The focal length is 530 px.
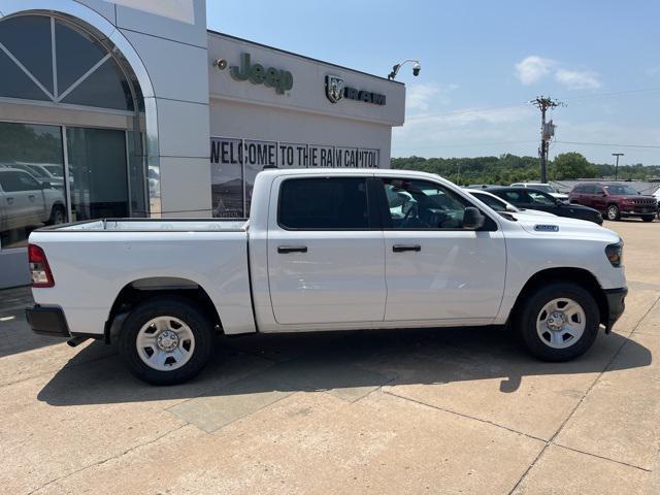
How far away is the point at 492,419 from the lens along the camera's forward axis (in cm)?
398

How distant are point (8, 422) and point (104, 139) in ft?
21.6

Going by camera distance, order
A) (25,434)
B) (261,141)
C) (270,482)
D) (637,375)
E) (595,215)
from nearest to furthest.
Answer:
(270,482), (25,434), (637,375), (261,141), (595,215)

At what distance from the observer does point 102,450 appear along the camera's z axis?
3.58 m

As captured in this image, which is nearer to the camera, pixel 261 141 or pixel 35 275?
pixel 35 275

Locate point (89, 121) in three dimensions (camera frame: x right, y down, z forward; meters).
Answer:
(-4.12, -2.16, 9.09)

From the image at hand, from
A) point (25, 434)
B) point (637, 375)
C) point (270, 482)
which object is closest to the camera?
point (270, 482)

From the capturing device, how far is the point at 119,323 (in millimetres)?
4516

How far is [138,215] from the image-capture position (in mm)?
9828

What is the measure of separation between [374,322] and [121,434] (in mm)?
2282

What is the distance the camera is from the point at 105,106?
29.7 feet

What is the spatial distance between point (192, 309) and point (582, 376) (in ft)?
11.5

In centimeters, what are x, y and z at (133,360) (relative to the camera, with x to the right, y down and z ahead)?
(-168, 96, 454)

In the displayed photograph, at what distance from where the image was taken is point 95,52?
872 cm

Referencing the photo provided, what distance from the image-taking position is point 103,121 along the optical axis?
9211mm

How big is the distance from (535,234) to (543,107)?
57812mm

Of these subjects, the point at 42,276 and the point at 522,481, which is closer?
the point at 522,481

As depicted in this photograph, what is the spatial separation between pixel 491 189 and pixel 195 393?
14796 mm

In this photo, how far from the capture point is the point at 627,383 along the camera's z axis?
15.2 ft

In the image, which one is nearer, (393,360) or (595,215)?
(393,360)

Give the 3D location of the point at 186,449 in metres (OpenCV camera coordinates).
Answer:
(-0.97, 1.36, 3.58)

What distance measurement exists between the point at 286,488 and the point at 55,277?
2632 millimetres

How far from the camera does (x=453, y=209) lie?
5.01 metres
